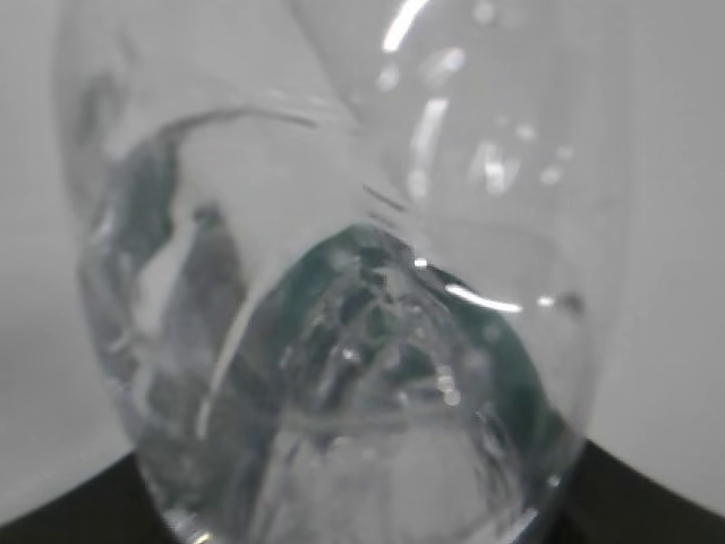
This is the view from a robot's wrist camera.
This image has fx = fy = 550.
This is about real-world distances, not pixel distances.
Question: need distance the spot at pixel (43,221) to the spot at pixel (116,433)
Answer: 8.3 cm

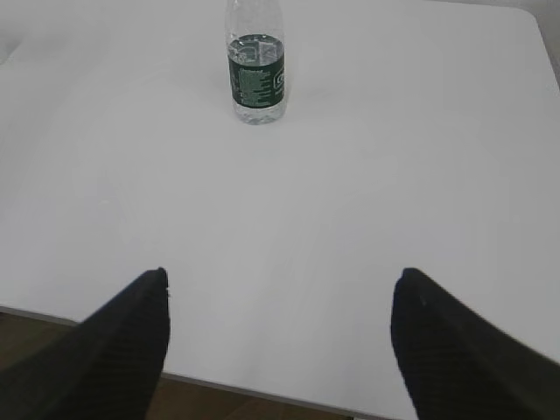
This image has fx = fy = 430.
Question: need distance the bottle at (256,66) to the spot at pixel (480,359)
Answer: 39.2 cm

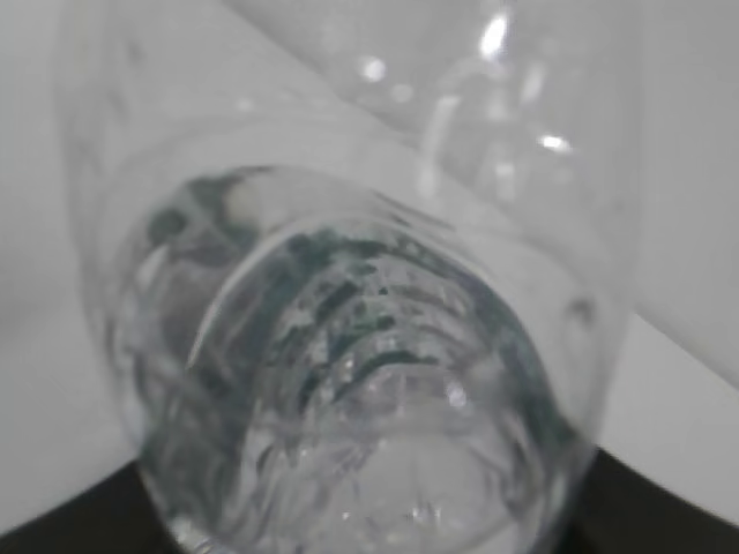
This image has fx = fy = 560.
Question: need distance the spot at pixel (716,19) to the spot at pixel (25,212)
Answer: 41.4 cm

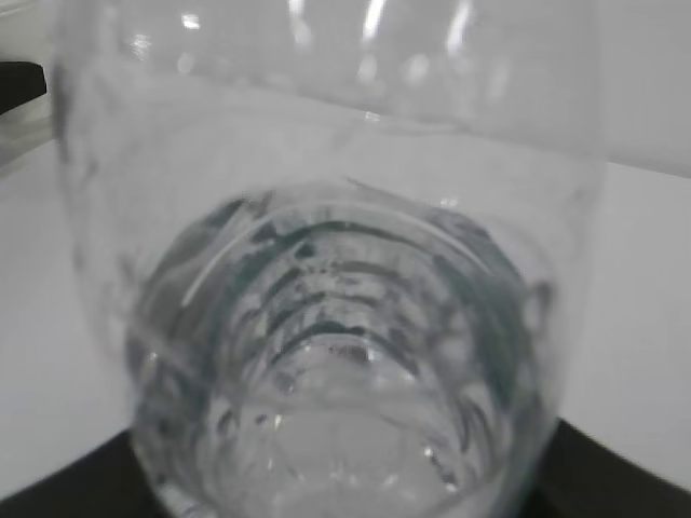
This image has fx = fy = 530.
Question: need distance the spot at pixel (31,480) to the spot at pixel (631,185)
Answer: 41.7 cm

